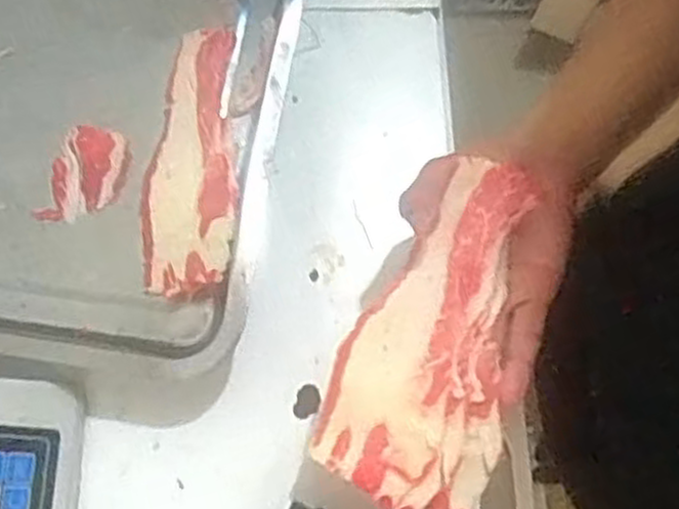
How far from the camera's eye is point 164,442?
0.512m

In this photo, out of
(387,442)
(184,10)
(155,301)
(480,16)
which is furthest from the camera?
(480,16)

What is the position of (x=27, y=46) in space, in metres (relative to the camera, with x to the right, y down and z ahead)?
(-0.233, -0.155, 0.600)

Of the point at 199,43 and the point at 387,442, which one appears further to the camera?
the point at 199,43

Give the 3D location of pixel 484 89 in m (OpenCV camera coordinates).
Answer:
(0.299, -0.340, 1.691)

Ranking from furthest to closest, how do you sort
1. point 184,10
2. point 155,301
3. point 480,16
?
1. point 480,16
2. point 184,10
3. point 155,301

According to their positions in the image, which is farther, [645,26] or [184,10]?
[184,10]

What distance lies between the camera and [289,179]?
55.1 centimetres

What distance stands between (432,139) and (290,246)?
127mm

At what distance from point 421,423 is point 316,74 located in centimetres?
26.5

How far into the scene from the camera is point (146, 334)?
52.9 centimetres

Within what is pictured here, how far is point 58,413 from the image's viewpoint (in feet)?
1.632

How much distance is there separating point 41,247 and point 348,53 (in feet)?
0.838

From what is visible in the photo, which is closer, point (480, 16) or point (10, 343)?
point (10, 343)

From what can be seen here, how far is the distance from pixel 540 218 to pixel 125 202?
0.274m

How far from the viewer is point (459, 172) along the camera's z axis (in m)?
0.470

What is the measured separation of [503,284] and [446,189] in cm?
6.3

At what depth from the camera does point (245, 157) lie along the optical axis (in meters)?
0.564

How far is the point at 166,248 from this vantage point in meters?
0.544

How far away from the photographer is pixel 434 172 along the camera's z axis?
47.9 centimetres

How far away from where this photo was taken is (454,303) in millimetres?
468

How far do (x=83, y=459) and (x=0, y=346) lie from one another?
0.278 feet

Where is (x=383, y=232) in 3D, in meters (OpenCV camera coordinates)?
(0.030, -0.015, 0.559)
